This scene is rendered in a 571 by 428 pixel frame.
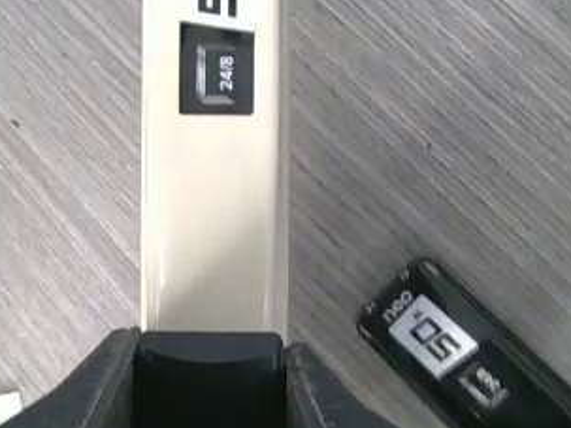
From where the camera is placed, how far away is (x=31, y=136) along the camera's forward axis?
0.853 feet

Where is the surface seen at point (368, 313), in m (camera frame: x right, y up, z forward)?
(0.022, -0.027, 0.201)

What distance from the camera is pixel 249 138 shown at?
0.129 metres

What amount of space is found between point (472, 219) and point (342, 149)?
45 mm

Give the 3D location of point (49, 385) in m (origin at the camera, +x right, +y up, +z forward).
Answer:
(-0.083, -0.060, 0.250)

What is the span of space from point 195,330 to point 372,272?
116mm

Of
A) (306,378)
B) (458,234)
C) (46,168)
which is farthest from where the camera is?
(46,168)

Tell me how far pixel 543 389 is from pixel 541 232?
60 mm

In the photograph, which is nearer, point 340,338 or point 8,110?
point 340,338

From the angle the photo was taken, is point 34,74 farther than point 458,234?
Yes

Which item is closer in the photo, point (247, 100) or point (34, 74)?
point (247, 100)

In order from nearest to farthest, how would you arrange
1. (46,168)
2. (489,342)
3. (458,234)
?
1. (489,342)
2. (458,234)
3. (46,168)

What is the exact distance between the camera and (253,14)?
13.2 centimetres

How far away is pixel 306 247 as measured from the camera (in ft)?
0.780

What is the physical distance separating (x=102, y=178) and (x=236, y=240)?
0.138m

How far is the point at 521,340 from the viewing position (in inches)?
8.71

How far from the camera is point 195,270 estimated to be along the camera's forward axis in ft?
0.415

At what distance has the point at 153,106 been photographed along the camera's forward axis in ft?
0.422

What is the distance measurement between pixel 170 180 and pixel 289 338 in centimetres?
11.9

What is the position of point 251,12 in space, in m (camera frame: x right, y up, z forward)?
(-0.006, 0.035, 0.132)

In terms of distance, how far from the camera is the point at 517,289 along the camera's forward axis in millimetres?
225

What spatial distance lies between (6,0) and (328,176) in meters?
0.136

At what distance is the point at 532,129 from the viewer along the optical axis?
0.750 ft
